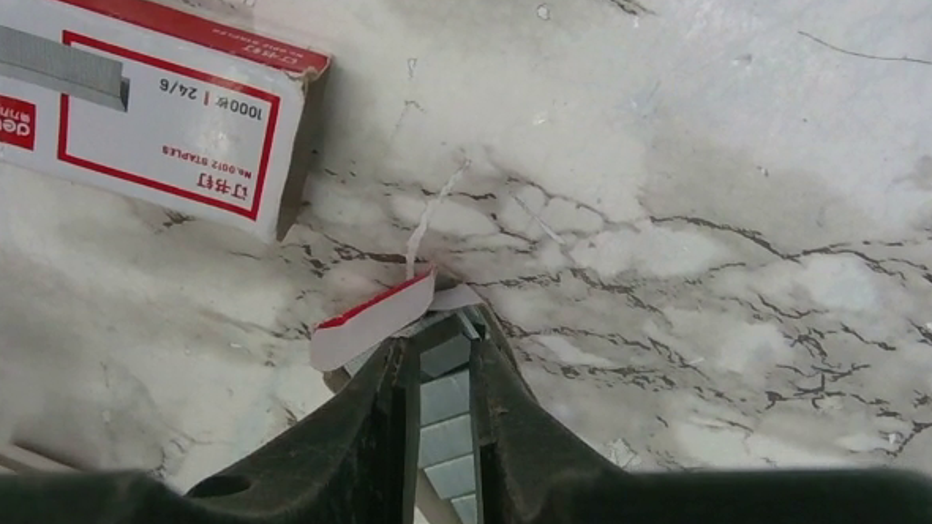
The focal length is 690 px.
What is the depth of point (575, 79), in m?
0.145
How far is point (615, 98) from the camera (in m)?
0.147
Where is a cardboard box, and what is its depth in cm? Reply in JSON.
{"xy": [135, 98], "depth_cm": 13.4}
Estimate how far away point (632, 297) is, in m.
0.168
